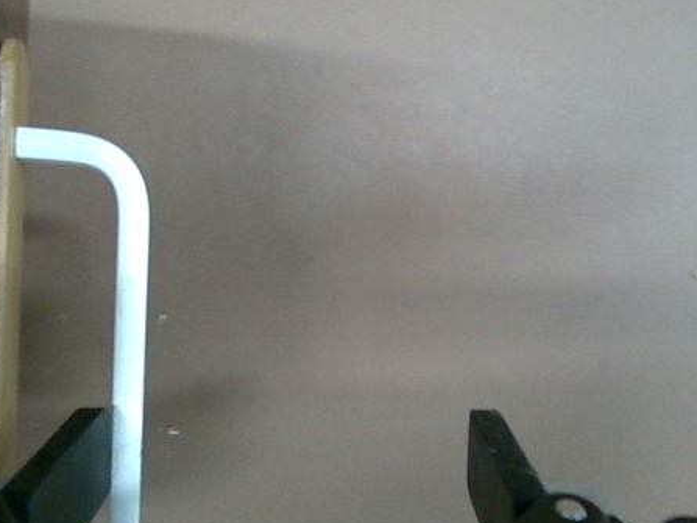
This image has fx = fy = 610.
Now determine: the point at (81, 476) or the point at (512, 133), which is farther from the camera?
point at (512, 133)
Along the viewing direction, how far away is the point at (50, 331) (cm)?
27.2
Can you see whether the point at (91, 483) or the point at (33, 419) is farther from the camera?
point at (33, 419)
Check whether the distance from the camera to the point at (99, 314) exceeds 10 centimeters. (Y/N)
Y.
